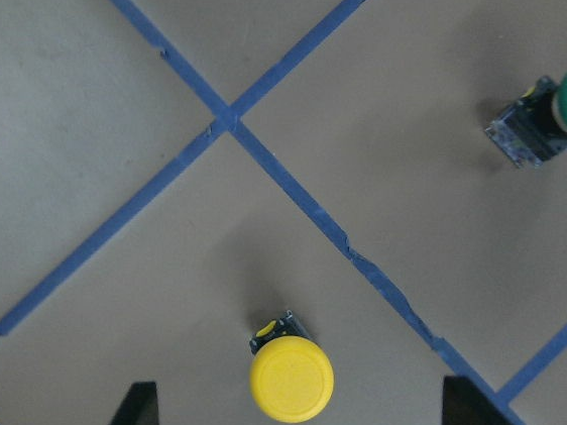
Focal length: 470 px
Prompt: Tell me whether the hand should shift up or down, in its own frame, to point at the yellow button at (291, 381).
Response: Down.

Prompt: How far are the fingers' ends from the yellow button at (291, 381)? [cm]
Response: 8.1 centimeters.

